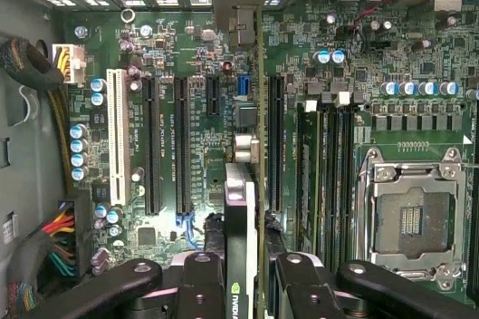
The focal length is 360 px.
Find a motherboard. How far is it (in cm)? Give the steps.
Pixel: (372, 101)
Edges: (72, 151), (474, 151)
Apparent span = 474 - 72 = 402 px
Real span: about 27.0 cm
Distance from the camera = focal length * real span / apparent span = 360 * 27.0 / 402 = 24.2 cm
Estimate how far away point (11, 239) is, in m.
0.180
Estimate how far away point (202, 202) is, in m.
0.241
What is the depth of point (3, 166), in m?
0.174
